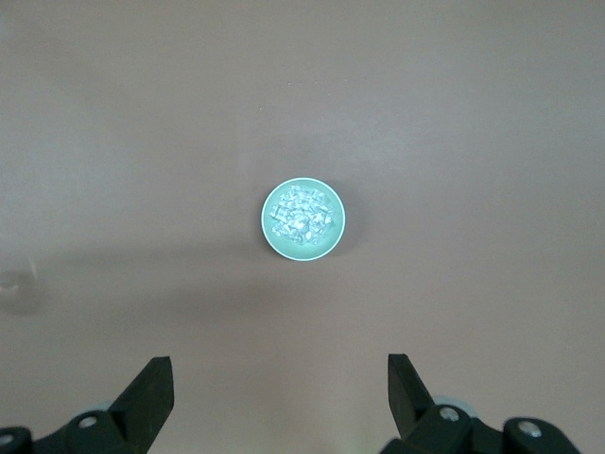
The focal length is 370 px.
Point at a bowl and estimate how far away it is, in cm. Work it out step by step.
Pixel: (305, 251)
Edge pixels: (261, 219), (344, 219)
Apparent span = 344 − 261 = 83 px
Physical span ≈ 14.1 cm
Distance = focal length × physical span / apparent span = 370 × 14.1 / 83 = 62.9 cm
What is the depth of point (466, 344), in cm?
67.1
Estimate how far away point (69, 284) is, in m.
0.665
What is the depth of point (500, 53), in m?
0.606
